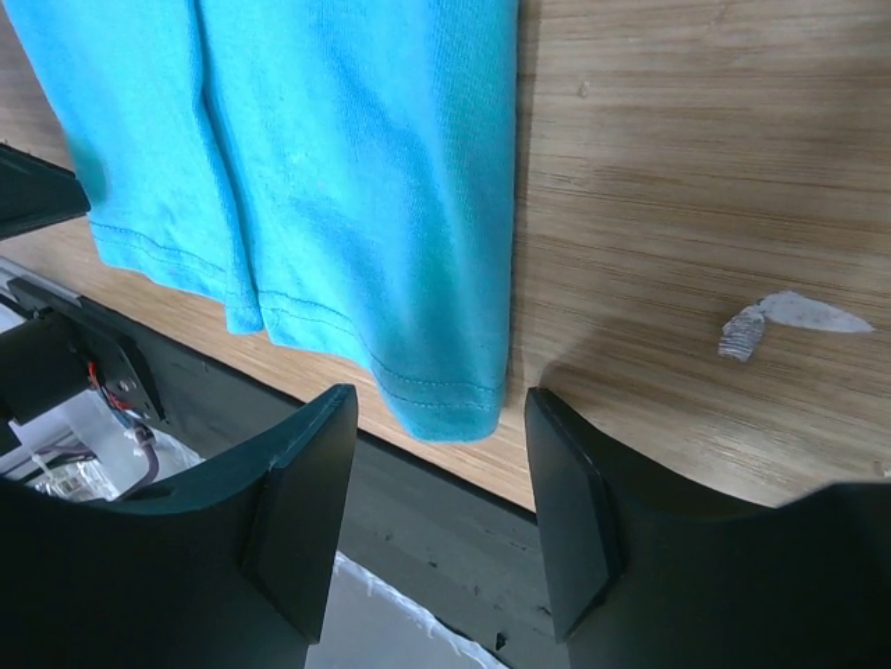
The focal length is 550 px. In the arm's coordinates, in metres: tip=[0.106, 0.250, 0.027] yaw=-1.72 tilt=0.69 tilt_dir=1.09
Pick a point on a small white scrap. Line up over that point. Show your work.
Small white scrap: at (797, 310)
Where the gripper would land: (440, 396)
Gap right in the picture ≈ 0.068 m
Gap up in the picture ≈ 0.050 m
Picture right, in the arm's axes = (cos(yaw), sin(yaw)) = (cos(-1.72), sin(-1.72)) = (-0.149, -0.989)
Picture up, in the arm's axes = (-sin(yaw), cos(yaw)) = (0.989, -0.149)
Move = gap right × picture right + gap up × picture up = 0.068 × (-0.149, -0.989) + 0.050 × (0.989, -0.149) = (0.039, -0.075) m
Goal = tip + move = (0.106, 0.250) + (0.039, -0.075) = (0.145, 0.175) m
Distance to move = √(0.039² + (-0.075)²) = 0.085 m
Lined up already (within 0.02 m)? 0.085 ≥ 0.02, so no
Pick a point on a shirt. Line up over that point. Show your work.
Shirt: at (320, 167)
Where the gripper would land: (440, 396)
Gap right in the picture ≈ -0.045 m
Gap up in the picture ≈ 0.052 m
Picture right, in the arm's axes = (cos(yaw), sin(yaw)) = (cos(-1.72), sin(-1.72)) = (-0.149, -0.989)
Picture up, in the arm's axes = (-sin(yaw), cos(yaw)) = (0.989, -0.149)
Move = gap right × picture right + gap up × picture up = -0.045 × (-0.149, -0.989) + 0.052 × (0.989, -0.149) = (0.058, 0.037) m
Goal = tip + move = (0.106, 0.250) + (0.058, 0.037) = (0.164, 0.287) m
Distance to move = √(0.058² + 0.037²) = 0.069 m
Lined up already (within 0.02 m)? 0.069 ≥ 0.02, so no
